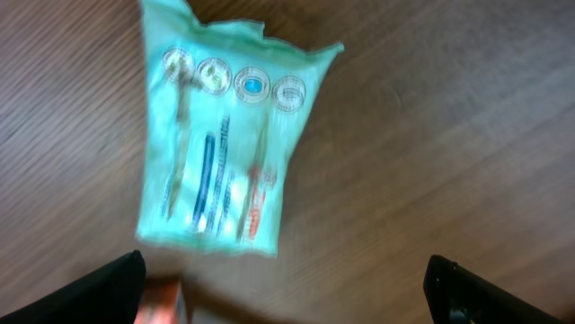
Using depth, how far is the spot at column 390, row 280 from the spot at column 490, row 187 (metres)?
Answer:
0.10 metres
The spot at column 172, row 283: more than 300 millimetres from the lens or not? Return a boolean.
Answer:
false
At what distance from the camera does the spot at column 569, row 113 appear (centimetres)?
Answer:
18 centimetres
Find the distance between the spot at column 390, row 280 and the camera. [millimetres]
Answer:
222 millimetres
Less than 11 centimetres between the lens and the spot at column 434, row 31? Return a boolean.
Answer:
false
